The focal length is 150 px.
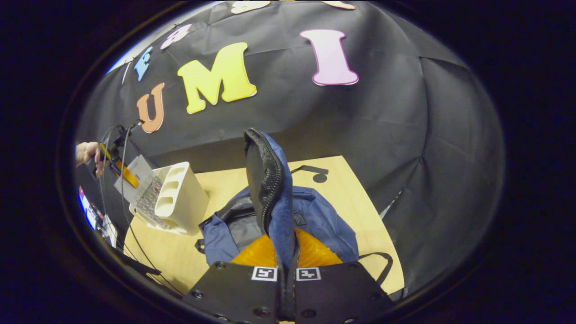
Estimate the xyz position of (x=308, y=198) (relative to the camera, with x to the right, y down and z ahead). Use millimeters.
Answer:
(70, 74, 436)

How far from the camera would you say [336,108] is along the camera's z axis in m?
0.52

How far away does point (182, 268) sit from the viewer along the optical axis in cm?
27.9

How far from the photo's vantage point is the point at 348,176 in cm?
56.5

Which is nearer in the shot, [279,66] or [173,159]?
[279,66]

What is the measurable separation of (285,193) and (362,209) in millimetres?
418

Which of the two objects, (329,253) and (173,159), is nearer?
(329,253)

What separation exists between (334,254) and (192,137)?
0.78m

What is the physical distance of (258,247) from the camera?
4.03 inches

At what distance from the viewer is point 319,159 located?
70.0 centimetres

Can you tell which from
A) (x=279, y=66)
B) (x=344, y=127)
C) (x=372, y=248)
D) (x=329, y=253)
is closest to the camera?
(x=329, y=253)

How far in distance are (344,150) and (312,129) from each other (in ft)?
0.63

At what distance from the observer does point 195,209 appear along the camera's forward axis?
17.21 inches

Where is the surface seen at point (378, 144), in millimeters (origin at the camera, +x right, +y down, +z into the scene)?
(447, -171, 596)

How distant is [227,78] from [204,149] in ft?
1.29

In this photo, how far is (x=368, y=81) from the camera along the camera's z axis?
1.342 feet

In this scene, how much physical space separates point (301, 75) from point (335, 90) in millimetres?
145

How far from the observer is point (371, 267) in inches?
9.75

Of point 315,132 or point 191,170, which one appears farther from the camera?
point 315,132

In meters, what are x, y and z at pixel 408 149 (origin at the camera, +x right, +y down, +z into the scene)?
(0.643, -0.157, 0.566)

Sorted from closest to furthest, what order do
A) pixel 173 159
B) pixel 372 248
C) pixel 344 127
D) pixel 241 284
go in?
pixel 241 284
pixel 372 248
pixel 344 127
pixel 173 159

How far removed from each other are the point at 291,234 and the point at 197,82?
741 millimetres

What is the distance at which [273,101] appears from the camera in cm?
51.3
